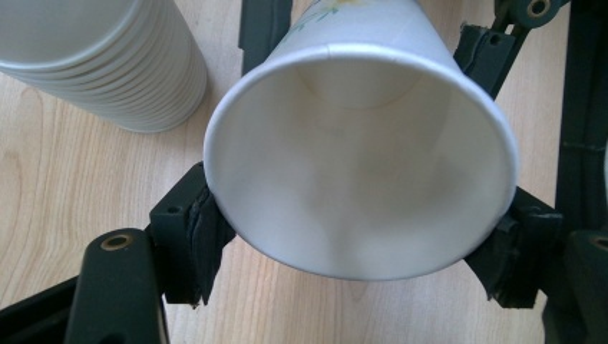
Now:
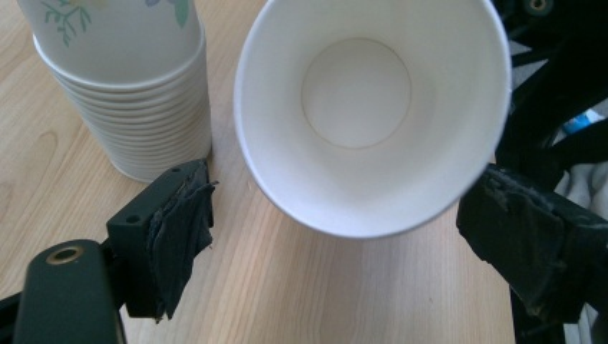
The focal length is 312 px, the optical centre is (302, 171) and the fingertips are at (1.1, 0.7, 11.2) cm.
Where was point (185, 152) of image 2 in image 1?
[176, 100]
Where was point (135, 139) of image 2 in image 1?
[120, 103]
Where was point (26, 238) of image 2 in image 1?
[50, 206]
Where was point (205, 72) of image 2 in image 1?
[171, 4]
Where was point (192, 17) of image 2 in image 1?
out of view
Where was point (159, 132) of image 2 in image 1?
[140, 90]
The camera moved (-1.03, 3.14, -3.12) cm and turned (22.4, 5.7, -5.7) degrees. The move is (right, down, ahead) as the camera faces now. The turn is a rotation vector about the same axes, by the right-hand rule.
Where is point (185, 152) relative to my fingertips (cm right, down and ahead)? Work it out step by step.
Same point in image 1: (176, 100)
Lens distortion: small
Corrected for the turn = (176, 100) rotated by (-22.4, -5.7, 5.7) degrees = (143, 209)
Shift in y = 209 − 152 = 57 px
Pixels from centre = 209 − 171 = 38 px
Depth = (focal length × move down − pixels from centre × move ahead) ÷ shift = (312 × 3.14 − 38 × (-3.12)) ÷ 57 = (979.68 − (-118.56)) ÷ 57 = 1098.24 ÷ 57 = 19.3 cm
Right of the camera = (x − centre x) × depth ÷ focal length = (185 − 302) × 19.3 ÷ 312 = -7.2 cm
Down from the camera = (y − centre y) × depth ÷ focal length = (152 − 171) × 19.3 ÷ 312 = -1.2 cm
Offset = (right, down, depth) − fingertips = (-7.2, -1.2, 19.3) − (1.1, 0.7, 11.2) = (-8.3, -1.9, 8.1) cm
Between the fingers? no
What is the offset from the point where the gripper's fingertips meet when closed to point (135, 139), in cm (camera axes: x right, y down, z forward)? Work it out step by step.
Same point in image 1: (120, 103)
Lens distortion: small
Corrected for the turn = (120, 103) rotated by (-22.4, -5.7, 5.7) degrees = (82, 206)
Shift in y = 206 − 139 = 67 px
Pixels from centre = 206 − 171 = 35 px
Depth = (focal length × move down − pixels from centre × move ahead) ÷ shift = (312 × 3.14 − 35 × (-3.12)) ÷ 67 = (979.68 − (-109.2)) ÷ 67 = 1088.88 ÷ 67 = 16.3 cm
Right of the camera = (x − centre x) × depth ÷ focal length = (135 − 302) × 16.3 ÷ 312 = -8.7 cm
Down from the camera = (y − centre y) × depth ÷ focal length = (139 − 171) × 16.3 ÷ 312 = -1.7 cm
Offset = (right, down, depth) − fingertips = (-8.7, -1.7, 16.3) − (1.1, 0.7, 11.2) = (-9.8, -2.4, 5.1) cm
Between the fingers? no
